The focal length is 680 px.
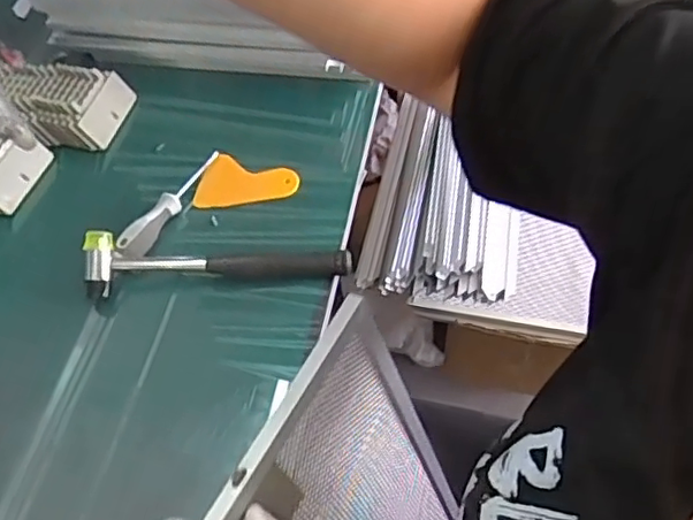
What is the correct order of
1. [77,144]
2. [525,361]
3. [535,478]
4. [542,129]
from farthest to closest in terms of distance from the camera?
[525,361]
[77,144]
[542,129]
[535,478]

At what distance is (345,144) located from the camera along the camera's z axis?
0.829 meters

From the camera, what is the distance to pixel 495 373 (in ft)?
3.670

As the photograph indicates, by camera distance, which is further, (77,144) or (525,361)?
(525,361)

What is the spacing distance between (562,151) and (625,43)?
0.065 m

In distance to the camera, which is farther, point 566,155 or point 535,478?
point 566,155

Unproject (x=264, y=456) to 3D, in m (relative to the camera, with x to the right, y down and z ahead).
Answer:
(-0.040, 0.094, 0.328)

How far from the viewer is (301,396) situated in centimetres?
34.3

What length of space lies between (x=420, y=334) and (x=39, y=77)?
83.9cm

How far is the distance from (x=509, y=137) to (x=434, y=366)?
3.424 feet

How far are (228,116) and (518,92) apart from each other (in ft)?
1.862

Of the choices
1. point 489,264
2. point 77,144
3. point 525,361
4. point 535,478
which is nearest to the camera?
point 535,478

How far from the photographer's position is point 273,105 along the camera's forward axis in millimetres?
813

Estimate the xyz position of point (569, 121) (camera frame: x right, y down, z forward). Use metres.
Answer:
(0.109, -0.068, 0.332)

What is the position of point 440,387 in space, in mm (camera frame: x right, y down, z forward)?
(186, 253, 1354)

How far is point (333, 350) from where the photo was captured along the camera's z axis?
1.174 feet

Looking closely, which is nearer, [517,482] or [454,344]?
[517,482]

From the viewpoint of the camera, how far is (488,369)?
1123 millimetres

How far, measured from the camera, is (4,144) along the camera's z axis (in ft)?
2.271

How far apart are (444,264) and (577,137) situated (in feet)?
1.539

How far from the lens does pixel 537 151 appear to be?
1.171 feet

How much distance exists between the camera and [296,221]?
1015 mm

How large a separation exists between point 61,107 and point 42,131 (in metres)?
0.035
